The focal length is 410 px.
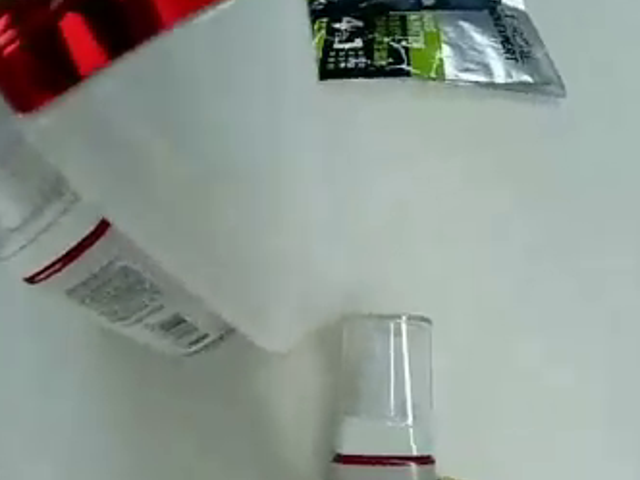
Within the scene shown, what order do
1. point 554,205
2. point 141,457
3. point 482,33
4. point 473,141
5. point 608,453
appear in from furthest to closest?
point 482,33 > point 473,141 > point 554,205 > point 141,457 > point 608,453

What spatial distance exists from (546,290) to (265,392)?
0.109 m

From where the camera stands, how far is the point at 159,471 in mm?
124

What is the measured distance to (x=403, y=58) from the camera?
7.84 inches

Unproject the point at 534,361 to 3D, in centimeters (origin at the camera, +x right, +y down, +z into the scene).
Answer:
(7.4, 4.0, 12.1)

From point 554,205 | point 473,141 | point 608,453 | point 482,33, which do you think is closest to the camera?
point 608,453

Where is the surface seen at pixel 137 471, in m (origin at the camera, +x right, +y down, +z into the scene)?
(-0.073, 0.082, 0.125)

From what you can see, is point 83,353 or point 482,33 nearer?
point 83,353

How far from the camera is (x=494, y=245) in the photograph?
14.4 cm

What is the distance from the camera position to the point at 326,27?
22.3 centimetres

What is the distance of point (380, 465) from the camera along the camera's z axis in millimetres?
92

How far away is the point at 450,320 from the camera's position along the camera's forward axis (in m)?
0.133

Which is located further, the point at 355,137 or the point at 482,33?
the point at 482,33

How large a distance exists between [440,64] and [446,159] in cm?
6.6

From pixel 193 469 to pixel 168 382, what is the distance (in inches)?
1.32

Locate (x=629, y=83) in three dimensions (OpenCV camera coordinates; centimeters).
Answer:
(17.8, -10.5, 18.1)

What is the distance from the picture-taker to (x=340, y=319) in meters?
0.140

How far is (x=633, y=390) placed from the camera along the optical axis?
10.9 centimetres

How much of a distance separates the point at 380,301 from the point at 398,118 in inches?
3.49

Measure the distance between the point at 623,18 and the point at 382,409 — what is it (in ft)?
1.095

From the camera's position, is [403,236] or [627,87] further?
[627,87]

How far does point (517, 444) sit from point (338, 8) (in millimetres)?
257

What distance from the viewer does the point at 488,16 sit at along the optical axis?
0.708ft
